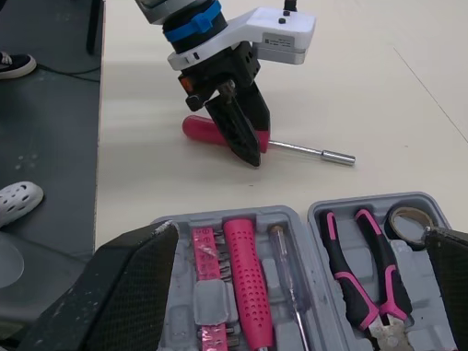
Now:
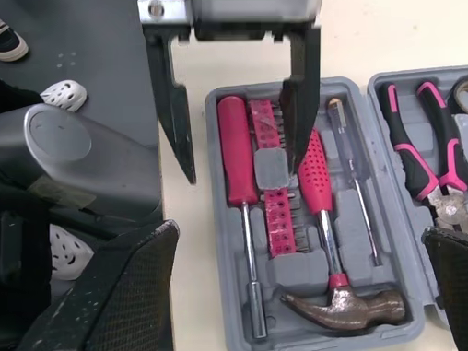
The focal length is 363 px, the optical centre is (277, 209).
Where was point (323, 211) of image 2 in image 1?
[263, 348]
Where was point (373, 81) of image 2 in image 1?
[312, 209]
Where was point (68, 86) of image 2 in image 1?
[24, 187]
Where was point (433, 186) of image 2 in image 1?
[373, 316]
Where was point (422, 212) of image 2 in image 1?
[364, 345]
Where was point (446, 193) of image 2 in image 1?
[386, 323]
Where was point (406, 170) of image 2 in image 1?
[347, 300]
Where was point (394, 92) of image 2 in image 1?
[333, 220]
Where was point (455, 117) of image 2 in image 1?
[391, 243]
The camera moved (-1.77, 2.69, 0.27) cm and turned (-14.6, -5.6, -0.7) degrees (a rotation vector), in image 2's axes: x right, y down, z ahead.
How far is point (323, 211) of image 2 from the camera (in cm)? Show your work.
Same point in image 1: (263, 348)
Lens distortion: small
Corrected for the turn = (263, 348) rotated by (14.6, 5.6, 0.7) degrees = (297, 249)
Disparity in y = 249 − 211 = 38 px
Pixels from centre = 249 − 209 = 40 px
Depth = (focal length × move down − pixels from centre × move ahead) / disparity = (363 × 2.69 − 40 × 0.27) / 38 = (976.47 − 10.8) / 38 = 965.67 / 38 = 25.4 cm
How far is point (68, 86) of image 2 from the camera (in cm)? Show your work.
Same point in image 1: (24, 187)
Lens distortion: small
Corrected for the turn = (24, 187) rotated by (14.6, 5.6, 0.7) degrees = (64, 92)
Disparity in y = 92 − 86 = 6 px, too small to triangulate
Depth ≈ 123.3 cm
